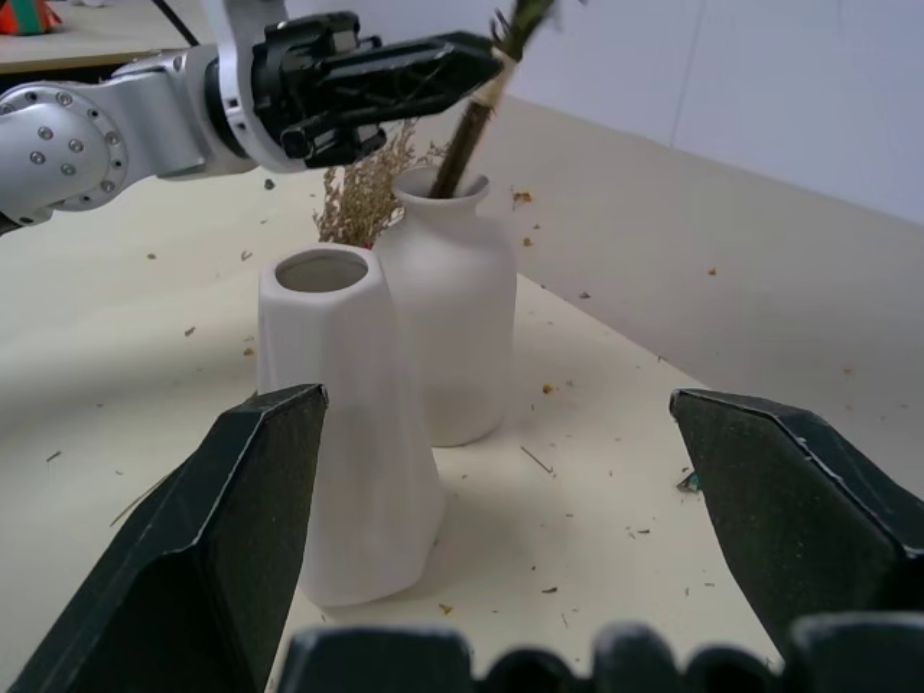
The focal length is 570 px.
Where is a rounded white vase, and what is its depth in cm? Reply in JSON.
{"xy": [448, 259], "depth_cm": 26.0}
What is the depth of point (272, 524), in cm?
7.4
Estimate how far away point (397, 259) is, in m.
0.267
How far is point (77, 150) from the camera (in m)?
0.257
